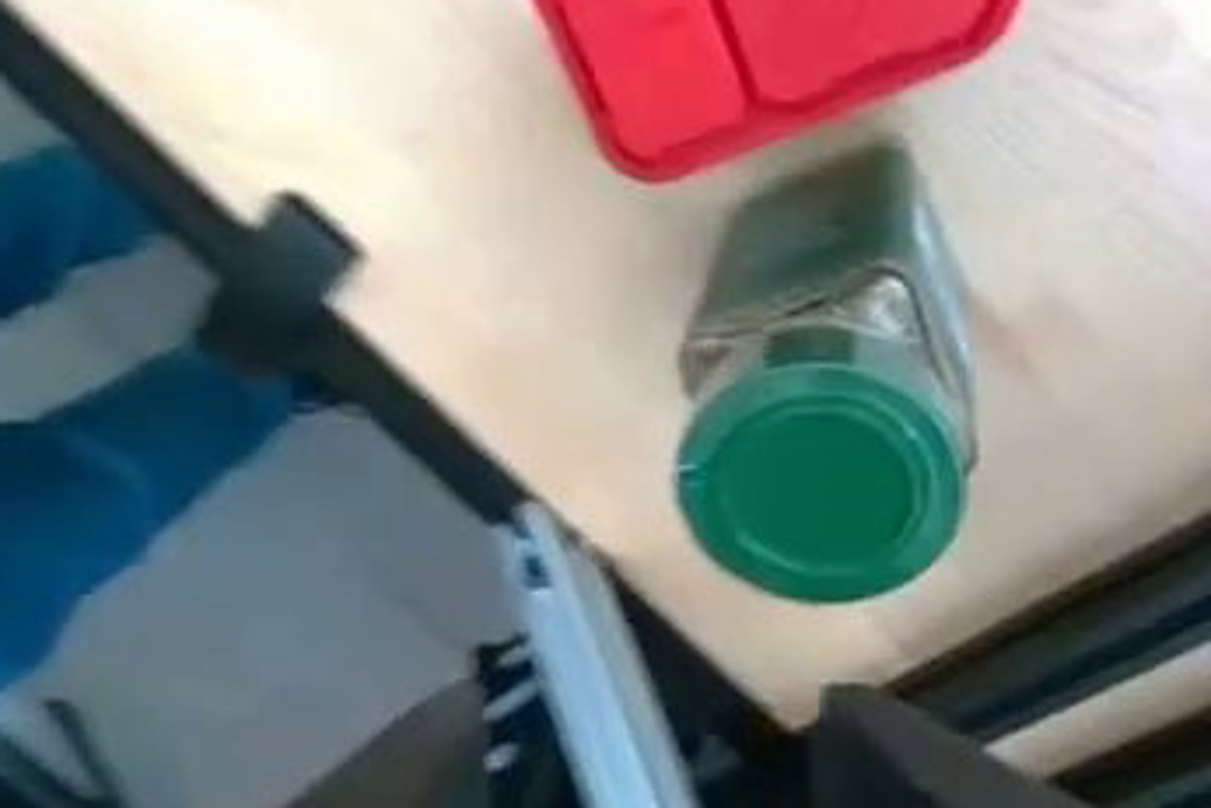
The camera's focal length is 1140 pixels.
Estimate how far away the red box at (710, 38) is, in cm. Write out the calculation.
Actual size ≈ 6.4 cm
Edge pixels: (551, 38), (999, 38)
Size in pixels = 999 − 551 = 448 px
Distance from the camera = focal length × actual size / size in pixels = 1140 × 6.4 / 448 = 16.3 cm
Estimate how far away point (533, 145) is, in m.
0.264
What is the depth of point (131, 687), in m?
1.662
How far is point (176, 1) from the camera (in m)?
0.268
